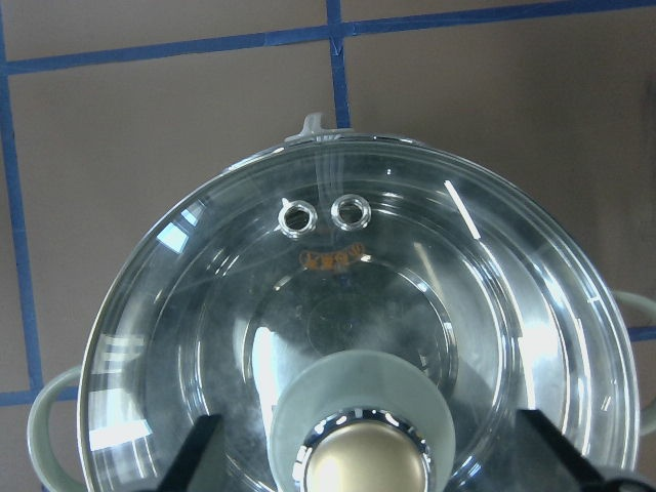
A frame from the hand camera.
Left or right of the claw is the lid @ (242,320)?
left
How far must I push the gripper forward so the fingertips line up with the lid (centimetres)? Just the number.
12.3
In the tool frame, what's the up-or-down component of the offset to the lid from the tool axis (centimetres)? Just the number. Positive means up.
0.3
